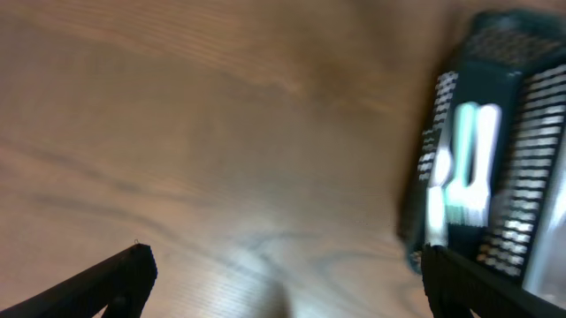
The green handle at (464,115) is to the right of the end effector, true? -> Yes
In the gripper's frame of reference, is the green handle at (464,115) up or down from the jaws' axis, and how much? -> 4.2 cm down
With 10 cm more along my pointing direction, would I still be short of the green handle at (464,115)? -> Yes
